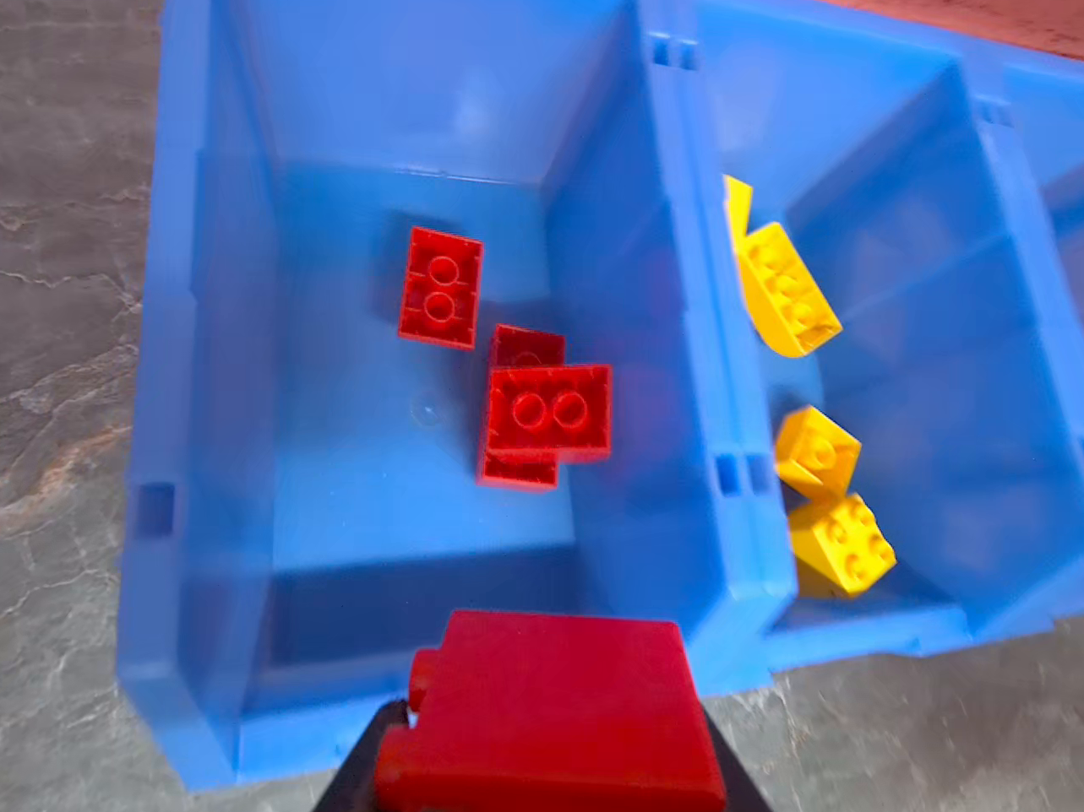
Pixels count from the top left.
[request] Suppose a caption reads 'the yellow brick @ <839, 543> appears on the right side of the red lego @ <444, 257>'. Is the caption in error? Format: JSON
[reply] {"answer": "no"}
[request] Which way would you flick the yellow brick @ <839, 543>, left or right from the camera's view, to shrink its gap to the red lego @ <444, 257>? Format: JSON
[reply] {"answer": "left"}
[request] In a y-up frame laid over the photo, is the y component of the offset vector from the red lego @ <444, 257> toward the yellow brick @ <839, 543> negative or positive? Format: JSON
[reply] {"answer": "negative"}
